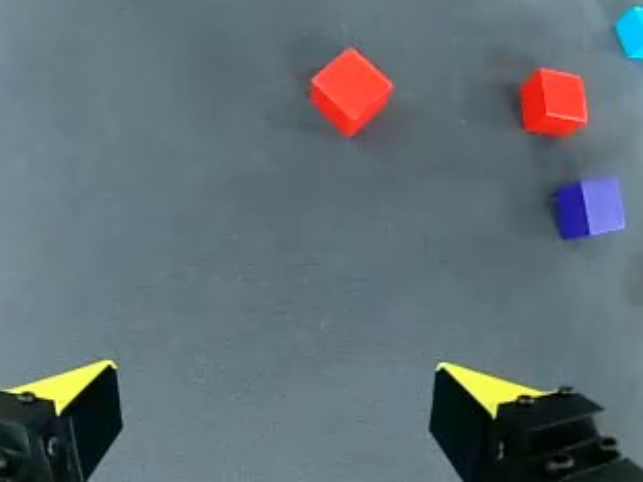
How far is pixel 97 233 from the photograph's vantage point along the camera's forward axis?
8.85 inches

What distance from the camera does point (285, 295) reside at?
0.742ft

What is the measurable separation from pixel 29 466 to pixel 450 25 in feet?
0.951

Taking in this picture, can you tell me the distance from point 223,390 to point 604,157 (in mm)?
276

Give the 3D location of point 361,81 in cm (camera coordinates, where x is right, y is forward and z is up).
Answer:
(2.1, 20.8, 8.0)

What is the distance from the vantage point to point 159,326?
222 millimetres

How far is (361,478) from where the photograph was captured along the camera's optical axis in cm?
22.0

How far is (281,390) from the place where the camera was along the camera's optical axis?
22.2cm

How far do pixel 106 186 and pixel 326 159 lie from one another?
0.128 metres

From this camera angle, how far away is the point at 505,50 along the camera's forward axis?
243mm

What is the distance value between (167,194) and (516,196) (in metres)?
0.199

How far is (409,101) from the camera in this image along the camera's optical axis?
0.778 ft

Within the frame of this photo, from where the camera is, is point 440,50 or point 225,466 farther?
point 440,50

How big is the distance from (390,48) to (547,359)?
20.8cm

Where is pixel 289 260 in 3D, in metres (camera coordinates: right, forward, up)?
(-0.017, 0.228, -0.010)

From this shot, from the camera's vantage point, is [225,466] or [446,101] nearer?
[225,466]

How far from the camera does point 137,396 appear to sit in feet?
0.717

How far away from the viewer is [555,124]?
0.221 metres

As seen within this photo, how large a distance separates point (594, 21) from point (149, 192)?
336 mm

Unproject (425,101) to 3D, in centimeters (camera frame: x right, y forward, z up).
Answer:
(6.2, 23.8, 7.9)
